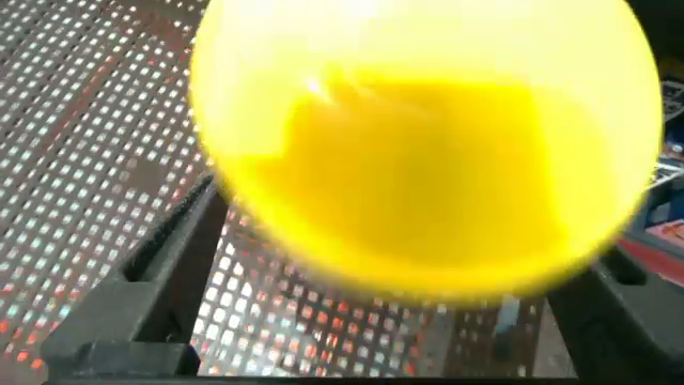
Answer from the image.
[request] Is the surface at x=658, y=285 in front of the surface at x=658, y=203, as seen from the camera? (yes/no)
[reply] yes
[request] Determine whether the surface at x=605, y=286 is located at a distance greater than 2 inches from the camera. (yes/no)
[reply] yes
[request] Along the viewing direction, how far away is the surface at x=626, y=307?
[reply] 2.9 inches
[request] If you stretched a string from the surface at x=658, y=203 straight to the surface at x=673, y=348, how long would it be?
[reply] 19.6 inches
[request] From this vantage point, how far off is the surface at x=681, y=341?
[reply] 2.7 inches
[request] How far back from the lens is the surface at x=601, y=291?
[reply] 3.2 inches
